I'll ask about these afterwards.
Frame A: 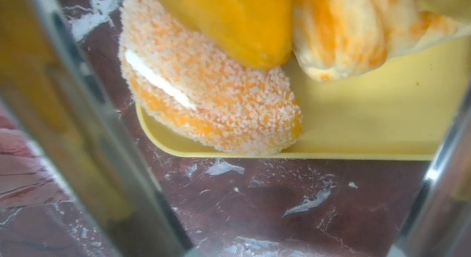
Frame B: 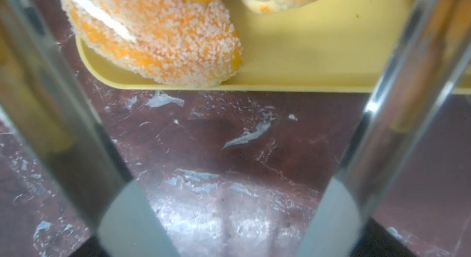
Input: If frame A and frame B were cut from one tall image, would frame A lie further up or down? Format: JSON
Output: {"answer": "up"}
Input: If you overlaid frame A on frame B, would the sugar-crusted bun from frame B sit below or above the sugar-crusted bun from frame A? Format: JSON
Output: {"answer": "above"}
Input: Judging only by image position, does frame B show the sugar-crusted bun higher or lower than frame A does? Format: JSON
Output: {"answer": "higher"}
